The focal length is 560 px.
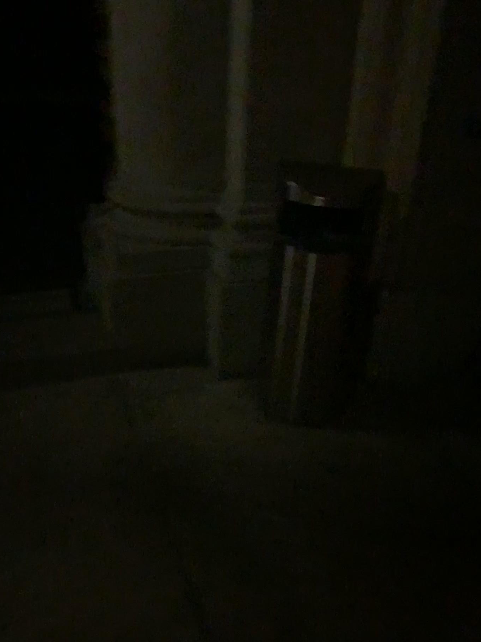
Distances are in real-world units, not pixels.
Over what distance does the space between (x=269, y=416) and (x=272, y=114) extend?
1283mm

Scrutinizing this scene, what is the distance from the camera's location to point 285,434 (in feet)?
7.69

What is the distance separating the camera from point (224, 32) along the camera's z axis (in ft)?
7.41

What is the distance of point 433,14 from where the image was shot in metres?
2.07

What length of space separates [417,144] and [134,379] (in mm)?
1609

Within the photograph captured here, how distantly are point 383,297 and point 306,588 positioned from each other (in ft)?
4.45

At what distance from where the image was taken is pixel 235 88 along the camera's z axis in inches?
89.4

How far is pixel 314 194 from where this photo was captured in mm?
2006

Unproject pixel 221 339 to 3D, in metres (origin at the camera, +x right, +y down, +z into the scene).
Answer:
(-0.09, 0.09, 2.64)

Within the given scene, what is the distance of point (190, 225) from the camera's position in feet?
8.55

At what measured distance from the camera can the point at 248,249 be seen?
245 centimetres

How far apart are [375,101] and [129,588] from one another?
6.49 ft

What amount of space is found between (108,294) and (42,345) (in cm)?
42

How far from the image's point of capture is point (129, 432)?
2300 mm

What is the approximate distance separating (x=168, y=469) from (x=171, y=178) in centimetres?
127

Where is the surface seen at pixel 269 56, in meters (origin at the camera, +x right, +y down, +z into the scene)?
(0.12, -1.07, 2.27)

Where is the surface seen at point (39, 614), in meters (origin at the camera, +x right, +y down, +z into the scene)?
(-0.56, 0.81, 1.58)

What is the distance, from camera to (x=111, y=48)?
234cm
